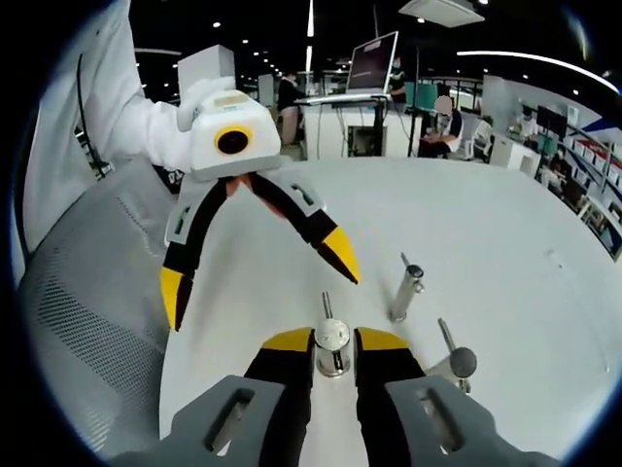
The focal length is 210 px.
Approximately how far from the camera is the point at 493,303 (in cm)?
16.5

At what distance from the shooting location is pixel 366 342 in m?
0.092

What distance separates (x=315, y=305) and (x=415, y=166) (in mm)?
454

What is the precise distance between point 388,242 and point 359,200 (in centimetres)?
11.2

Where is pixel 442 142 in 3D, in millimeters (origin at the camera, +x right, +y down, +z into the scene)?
(1289, -1039, 1795)

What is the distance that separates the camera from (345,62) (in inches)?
133.89

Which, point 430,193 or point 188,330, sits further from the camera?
point 430,193

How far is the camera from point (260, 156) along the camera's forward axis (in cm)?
15.0

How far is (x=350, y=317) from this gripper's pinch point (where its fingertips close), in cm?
5.6

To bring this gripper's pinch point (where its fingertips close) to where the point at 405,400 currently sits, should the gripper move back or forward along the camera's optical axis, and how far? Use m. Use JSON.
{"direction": "back", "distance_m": 0.078}

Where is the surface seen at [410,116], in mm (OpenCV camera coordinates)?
(853, -1199, 1642)

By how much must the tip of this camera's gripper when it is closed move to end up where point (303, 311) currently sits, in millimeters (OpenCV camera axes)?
(-23, 7, 58)

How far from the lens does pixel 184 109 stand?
0.104m

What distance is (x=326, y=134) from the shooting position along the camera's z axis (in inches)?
73.21

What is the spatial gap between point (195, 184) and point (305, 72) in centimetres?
498.7

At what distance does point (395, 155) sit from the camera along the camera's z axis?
1.956 metres

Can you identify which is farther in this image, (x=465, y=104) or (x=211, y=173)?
(x=465, y=104)

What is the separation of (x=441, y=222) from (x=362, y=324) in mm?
214

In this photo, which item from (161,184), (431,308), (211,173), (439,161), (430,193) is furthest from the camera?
(439,161)

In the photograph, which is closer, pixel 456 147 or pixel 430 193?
pixel 430 193

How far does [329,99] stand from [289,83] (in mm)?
3097

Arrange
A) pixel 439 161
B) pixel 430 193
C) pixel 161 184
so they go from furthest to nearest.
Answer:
pixel 439 161
pixel 430 193
pixel 161 184

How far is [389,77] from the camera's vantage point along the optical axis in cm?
45.8

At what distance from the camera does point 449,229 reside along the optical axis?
0.272 metres

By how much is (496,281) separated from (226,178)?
0.324 metres

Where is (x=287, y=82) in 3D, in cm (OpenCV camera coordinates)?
(-59.8, -255.7, 263.7)

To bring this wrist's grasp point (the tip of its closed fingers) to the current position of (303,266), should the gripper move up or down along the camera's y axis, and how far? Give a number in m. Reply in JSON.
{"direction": "up", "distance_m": 0.031}
